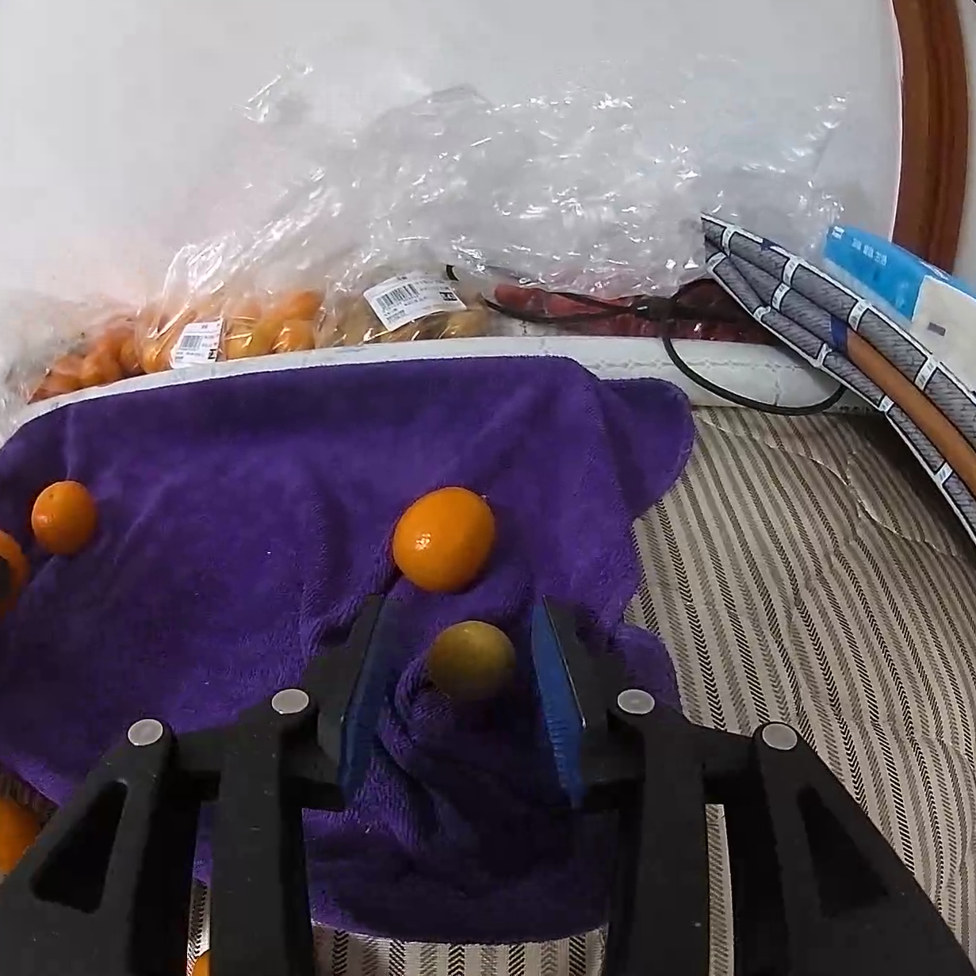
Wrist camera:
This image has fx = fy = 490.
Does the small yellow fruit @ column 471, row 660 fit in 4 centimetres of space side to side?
yes

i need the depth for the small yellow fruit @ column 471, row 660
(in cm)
12.3 centimetres

